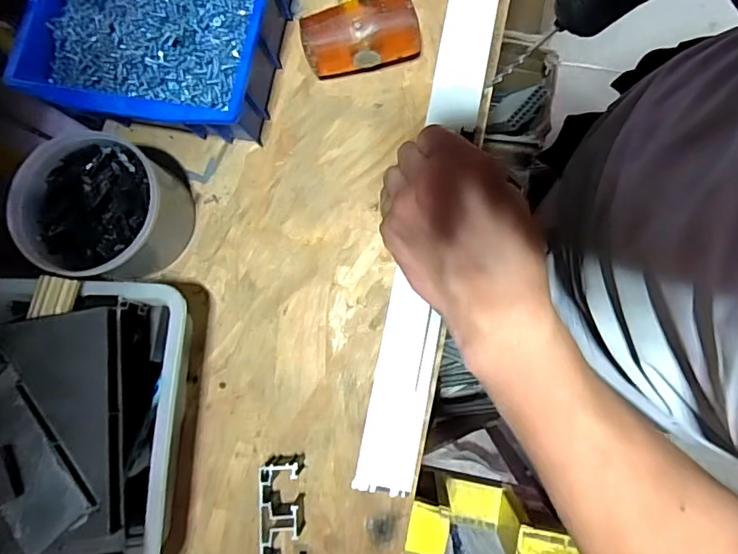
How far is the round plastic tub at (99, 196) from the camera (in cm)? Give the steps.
Edges: (5, 205), (195, 205)
Real size ≈ 16.8 cm
Apparent size = 195 - 5 = 190 px
Focal length ≈ 510 px
Distance = focal length · real size / apparent size = 510 · 16.8 / 190 = 45.1 cm
